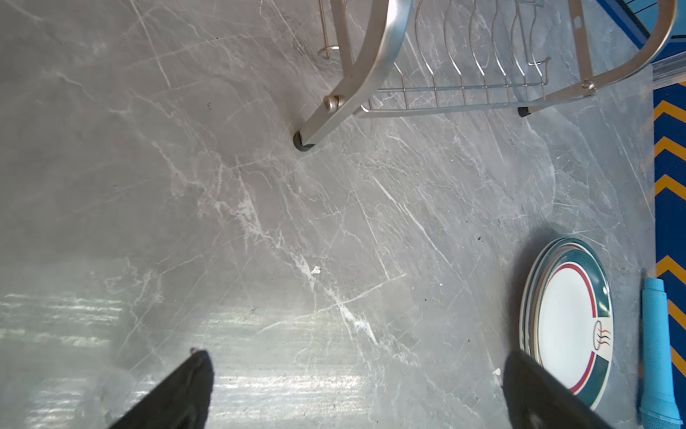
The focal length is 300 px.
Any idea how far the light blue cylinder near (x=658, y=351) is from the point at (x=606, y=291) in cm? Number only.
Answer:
22
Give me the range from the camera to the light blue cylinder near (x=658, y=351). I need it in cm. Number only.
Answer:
48
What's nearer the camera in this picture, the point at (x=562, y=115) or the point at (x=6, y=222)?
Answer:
point at (x=6, y=222)
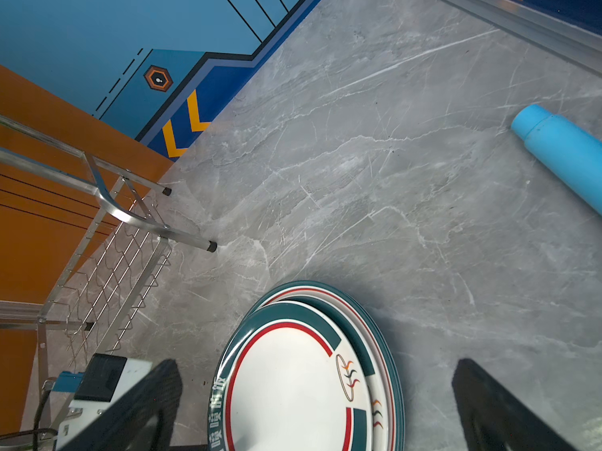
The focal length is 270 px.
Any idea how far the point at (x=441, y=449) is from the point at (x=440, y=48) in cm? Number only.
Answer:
38
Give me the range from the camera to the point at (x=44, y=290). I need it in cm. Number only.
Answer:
81
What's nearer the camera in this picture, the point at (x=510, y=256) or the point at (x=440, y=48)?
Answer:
point at (x=510, y=256)
